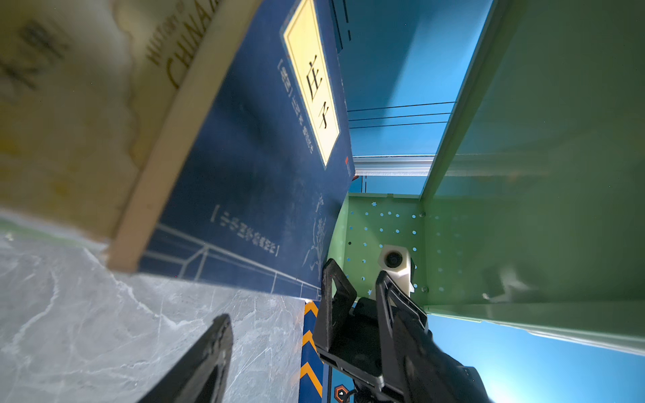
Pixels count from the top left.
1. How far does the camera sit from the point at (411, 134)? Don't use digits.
five hundred six millimetres
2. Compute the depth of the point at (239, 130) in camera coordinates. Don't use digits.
seventy-three millimetres
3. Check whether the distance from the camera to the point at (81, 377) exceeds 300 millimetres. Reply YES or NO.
NO
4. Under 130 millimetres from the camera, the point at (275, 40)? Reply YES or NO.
YES
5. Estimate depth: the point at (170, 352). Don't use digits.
two hundred twenty-three millimetres
